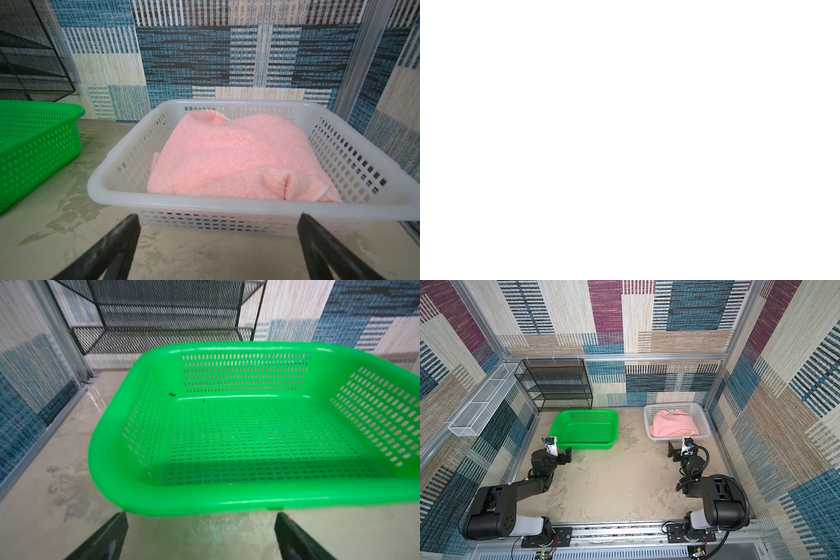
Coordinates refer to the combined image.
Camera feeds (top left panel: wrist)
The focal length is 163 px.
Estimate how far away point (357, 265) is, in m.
0.061
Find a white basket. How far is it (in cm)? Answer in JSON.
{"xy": [240, 205], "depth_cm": 14.8}
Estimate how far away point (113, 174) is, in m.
0.193
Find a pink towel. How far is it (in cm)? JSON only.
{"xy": [230, 158], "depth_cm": 20.6}
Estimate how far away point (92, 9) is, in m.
0.420
